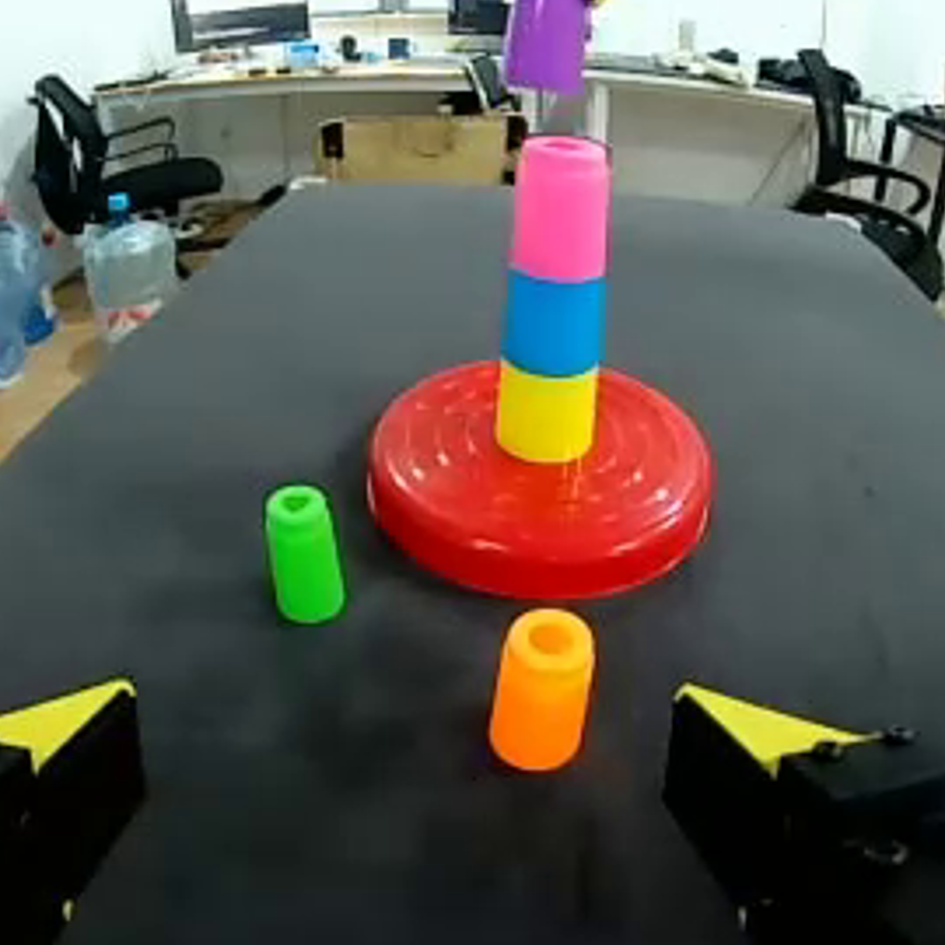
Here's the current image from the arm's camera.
Q: Set the gripper width for the pink cylinder at pixel (561, 215): how wide is it?
1) 6.5 centimeters 2) 3.8 centimeters 3) 19.3 centimeters 4) 11.2 centimeters
A: 2)
Q: Tell me if the blue cylinder at pixel (551, 330) would slide into a 2 centimeters opening without touching the sides.
1) No 2) Yes
A: 1)
Q: Need the farther of the yellow cylinder at pixel (544, 414) and the orange cylinder at pixel (544, 677) from the camera.
1) the yellow cylinder 2) the orange cylinder
A: 1)
